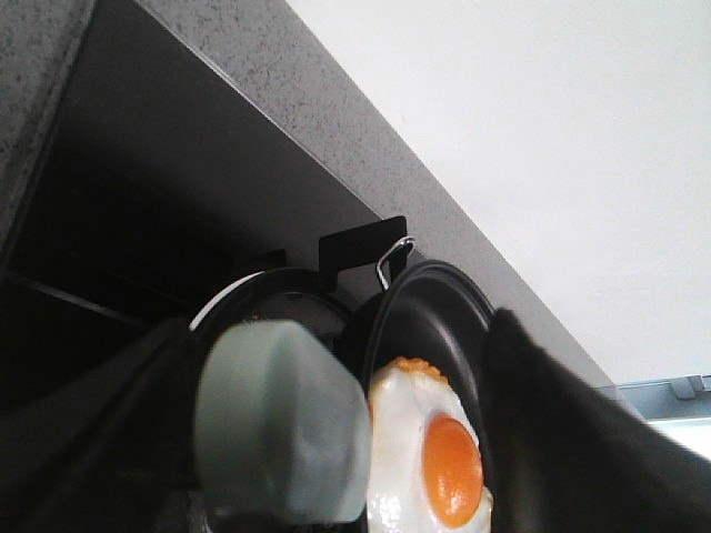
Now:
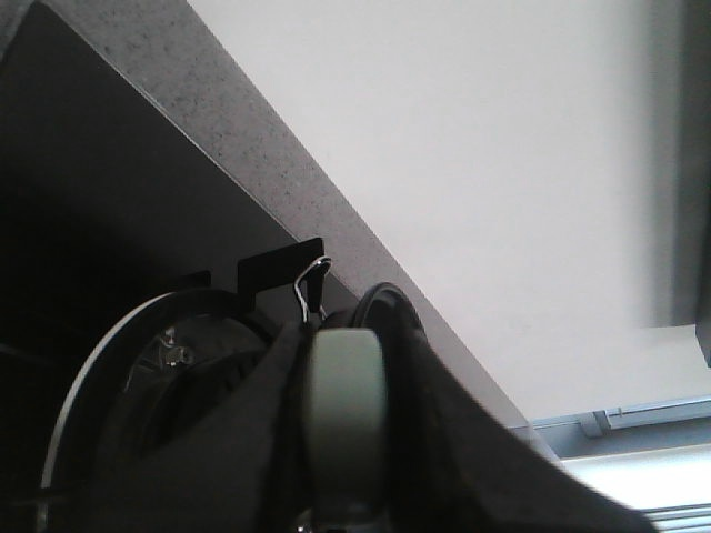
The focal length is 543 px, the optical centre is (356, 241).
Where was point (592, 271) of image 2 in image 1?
[695, 231]
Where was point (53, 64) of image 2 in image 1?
[128, 47]
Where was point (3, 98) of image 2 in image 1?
[82, 86]
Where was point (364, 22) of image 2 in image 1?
out of view
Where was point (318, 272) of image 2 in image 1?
[401, 253]
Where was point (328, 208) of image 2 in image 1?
[404, 174]
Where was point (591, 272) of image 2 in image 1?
[693, 232]
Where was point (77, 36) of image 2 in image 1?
[149, 14]
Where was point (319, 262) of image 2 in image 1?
[402, 243]
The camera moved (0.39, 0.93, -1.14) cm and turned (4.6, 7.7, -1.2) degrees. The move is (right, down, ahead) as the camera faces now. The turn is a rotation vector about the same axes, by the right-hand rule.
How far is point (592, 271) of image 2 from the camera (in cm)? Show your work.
Same point in image 1: (695, 231)
Lens distortion: small
Without the rotation = (695, 231) rotated by (-4.6, -7.7, 1.2) degrees = (601, 280)
Disparity in x = 601 - 592 = 9 px, too small to triangulate
Depth ≈ 63.2 cm
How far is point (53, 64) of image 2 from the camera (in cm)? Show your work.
Same point in image 1: (128, 47)
Lens distortion: small
Without the rotation = (128, 47) rotated by (-4.6, -7.7, 1.2) degrees = (48, 78)
Disparity in y = 78 - 64 = 14 px
Pixels from centre = 78 - 241 = -163 px
Depth = (focal length × move down - pixels from centre × move ahead) / disparity = (543 × 0.93 - (-163) × (-1.14)) / 14 = (504.99 - 185.82) / 14 = 319.17 / 14 = 22.8 cm
